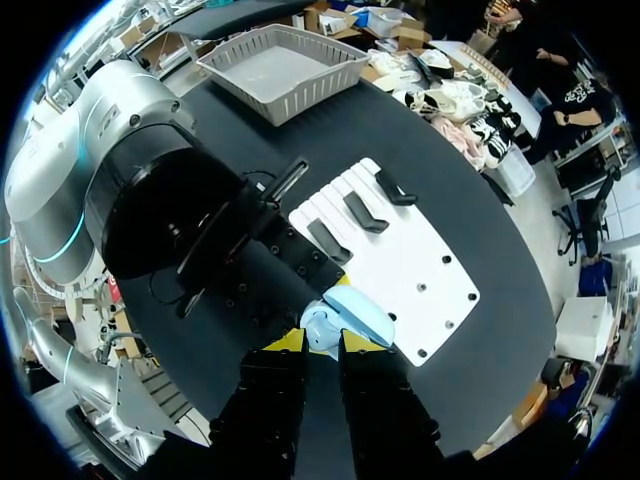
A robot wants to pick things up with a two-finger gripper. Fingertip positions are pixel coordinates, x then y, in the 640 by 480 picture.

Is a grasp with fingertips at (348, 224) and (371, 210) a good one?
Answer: Yes

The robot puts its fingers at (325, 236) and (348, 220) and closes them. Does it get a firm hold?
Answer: No

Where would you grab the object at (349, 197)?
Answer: [[350, 226], [372, 208]]

